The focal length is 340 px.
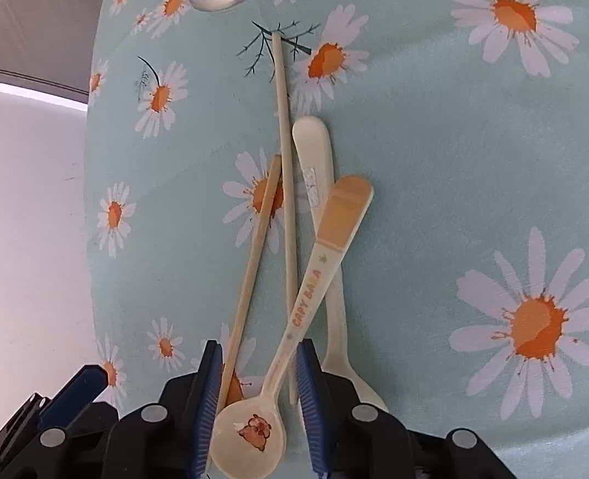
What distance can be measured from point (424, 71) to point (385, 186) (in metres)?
0.06

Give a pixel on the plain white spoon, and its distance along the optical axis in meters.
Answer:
(310, 146), 0.149 meters

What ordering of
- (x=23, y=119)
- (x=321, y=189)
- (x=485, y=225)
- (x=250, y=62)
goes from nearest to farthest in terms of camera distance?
(x=485, y=225) < (x=321, y=189) < (x=250, y=62) < (x=23, y=119)

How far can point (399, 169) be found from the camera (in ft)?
0.43

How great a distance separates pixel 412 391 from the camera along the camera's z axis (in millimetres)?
119

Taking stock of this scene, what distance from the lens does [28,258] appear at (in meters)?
1.02

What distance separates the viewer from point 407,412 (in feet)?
0.39

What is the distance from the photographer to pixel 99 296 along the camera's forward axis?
24.6 cm

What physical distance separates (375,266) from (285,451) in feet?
0.33

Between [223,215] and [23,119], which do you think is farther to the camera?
[23,119]

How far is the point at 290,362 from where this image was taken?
0.461 ft

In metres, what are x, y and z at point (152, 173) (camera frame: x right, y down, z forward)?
(-0.097, -0.047, 0.215)

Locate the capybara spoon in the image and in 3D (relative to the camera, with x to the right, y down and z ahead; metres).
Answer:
[248, 442], at (-0.022, 0.106, 0.152)

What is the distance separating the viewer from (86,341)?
3.837 ft

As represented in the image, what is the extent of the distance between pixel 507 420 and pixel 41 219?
1522 millimetres

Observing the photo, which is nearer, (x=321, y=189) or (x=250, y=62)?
(x=321, y=189)

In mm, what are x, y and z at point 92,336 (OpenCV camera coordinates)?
(-852, 401, 1198)

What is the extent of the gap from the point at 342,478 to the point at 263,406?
9.1 centimetres

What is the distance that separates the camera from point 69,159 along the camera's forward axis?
1272 millimetres
